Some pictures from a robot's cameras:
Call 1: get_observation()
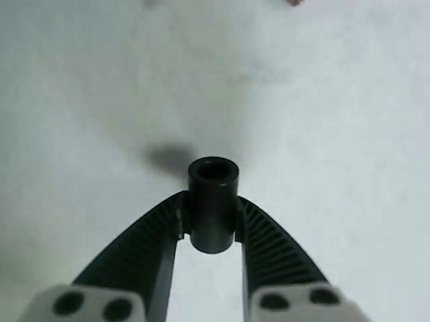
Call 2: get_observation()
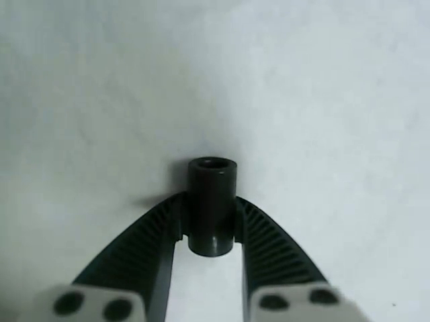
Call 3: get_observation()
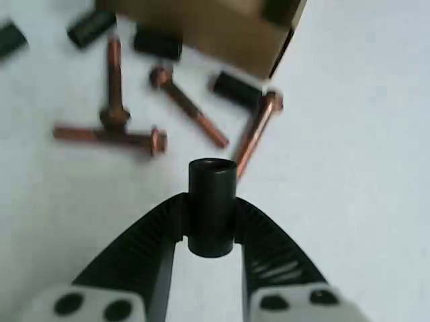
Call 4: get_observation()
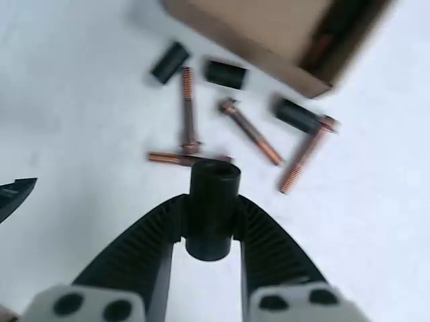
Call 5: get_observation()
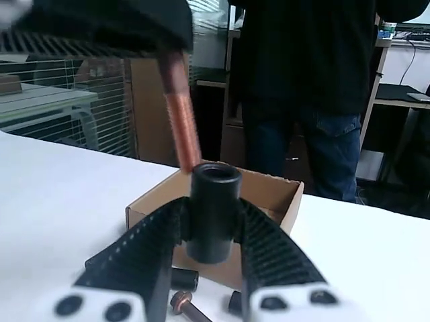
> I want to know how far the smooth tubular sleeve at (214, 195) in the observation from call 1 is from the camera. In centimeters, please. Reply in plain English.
The camera's distance to the smooth tubular sleeve at (214, 195) in the observation from call 1 comes out to 11.5 cm.
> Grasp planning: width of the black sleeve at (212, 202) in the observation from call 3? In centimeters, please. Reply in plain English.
Measured across, the black sleeve at (212, 202) in the observation from call 3 comes to 1.8 cm.
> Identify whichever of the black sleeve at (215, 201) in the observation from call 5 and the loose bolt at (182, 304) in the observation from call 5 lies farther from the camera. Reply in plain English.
Between the black sleeve at (215, 201) in the observation from call 5 and the loose bolt at (182, 304) in the observation from call 5, the one lying at greater depth is the loose bolt.
